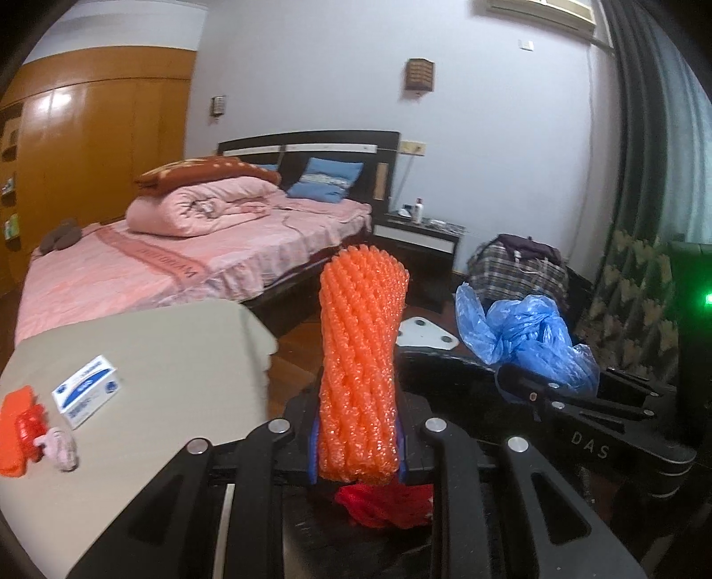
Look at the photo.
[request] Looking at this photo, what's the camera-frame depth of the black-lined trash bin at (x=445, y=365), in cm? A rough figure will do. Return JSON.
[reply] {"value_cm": 35}
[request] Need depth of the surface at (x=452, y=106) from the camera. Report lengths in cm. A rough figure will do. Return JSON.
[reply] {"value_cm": 133}
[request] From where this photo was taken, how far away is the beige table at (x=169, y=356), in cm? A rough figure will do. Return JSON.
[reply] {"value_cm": 32}
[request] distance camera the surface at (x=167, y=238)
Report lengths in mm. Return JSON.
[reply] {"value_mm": 968}
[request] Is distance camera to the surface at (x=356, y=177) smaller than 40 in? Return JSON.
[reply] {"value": false}
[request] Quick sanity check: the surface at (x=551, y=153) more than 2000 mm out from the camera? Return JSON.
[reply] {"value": false}
